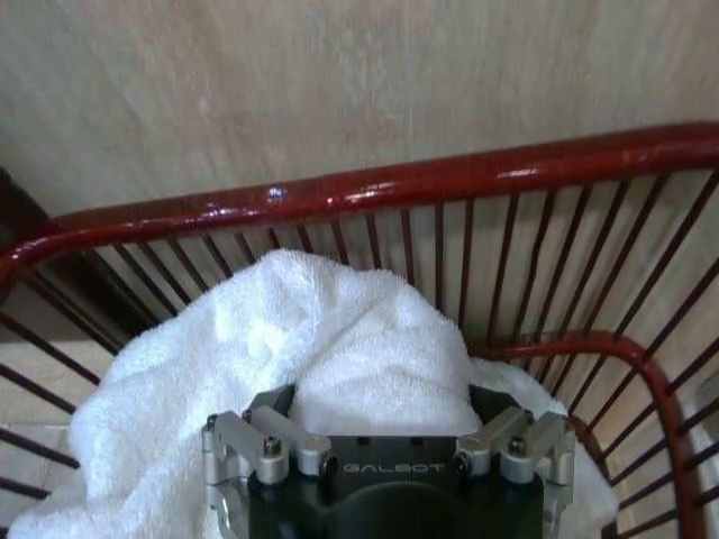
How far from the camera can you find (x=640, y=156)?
0.194 metres

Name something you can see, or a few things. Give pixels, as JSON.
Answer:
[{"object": "towel", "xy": [326, 381]}]

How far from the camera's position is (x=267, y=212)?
218 mm

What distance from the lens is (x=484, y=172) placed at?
20.6 cm
